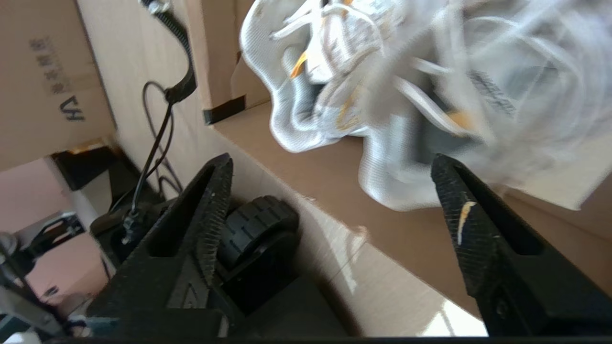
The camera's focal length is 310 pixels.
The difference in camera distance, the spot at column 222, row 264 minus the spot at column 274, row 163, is 16.0 centimetres.
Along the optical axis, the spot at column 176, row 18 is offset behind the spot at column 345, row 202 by 25.5 centimetres.
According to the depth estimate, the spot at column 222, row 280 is 42.0 centimetres from the camera.
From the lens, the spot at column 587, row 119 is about 17.8 centimetres away.
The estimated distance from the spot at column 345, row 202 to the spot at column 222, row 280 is 25.3 centimetres.
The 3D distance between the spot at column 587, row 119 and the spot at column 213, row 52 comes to 28.3 centimetres.
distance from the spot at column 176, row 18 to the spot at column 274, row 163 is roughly 39.0 centimetres
